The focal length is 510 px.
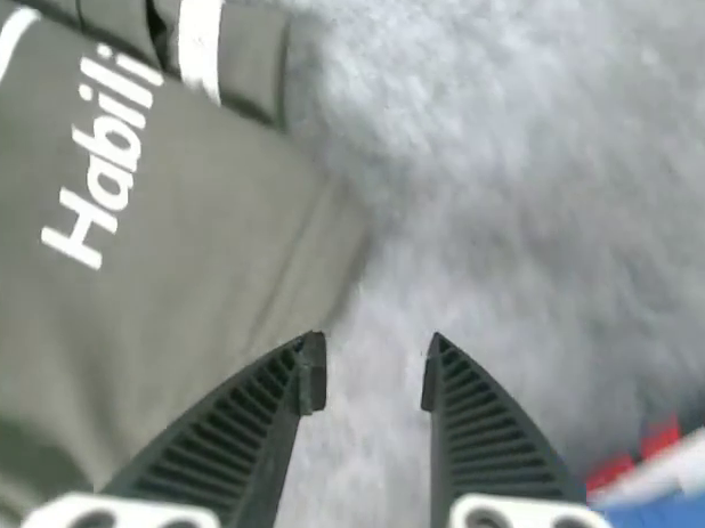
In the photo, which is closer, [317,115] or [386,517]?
[317,115]

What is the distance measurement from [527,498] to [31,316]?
171mm

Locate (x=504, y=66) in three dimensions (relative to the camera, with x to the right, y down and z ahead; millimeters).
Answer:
(49, -64, 167)

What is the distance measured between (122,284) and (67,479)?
8.0cm

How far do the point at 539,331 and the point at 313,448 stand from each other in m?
0.096

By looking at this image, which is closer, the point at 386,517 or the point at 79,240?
the point at 79,240

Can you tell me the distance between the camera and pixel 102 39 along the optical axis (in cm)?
15.9

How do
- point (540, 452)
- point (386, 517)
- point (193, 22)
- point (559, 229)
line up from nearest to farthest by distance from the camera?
1. point (540, 452)
2. point (193, 22)
3. point (559, 229)
4. point (386, 517)

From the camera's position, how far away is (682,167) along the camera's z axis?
0.176 meters

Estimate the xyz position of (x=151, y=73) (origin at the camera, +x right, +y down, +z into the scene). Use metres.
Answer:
(-0.062, -0.059, 0.161)

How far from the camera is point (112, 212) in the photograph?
0.564 feet

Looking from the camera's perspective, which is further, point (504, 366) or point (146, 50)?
point (504, 366)

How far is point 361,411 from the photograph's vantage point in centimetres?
19.5

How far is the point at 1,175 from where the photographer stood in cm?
16.7

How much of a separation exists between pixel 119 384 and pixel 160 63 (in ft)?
0.367

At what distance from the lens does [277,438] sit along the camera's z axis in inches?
3.98

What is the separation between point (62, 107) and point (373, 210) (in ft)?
0.339

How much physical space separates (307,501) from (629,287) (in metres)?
0.147

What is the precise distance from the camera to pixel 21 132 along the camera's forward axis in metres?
0.164

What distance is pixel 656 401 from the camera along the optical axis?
0.199 metres

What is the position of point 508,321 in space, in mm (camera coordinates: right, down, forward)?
(57, 21, 188)

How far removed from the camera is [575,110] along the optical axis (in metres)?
0.171

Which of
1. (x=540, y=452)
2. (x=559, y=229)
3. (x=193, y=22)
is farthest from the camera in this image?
(x=559, y=229)
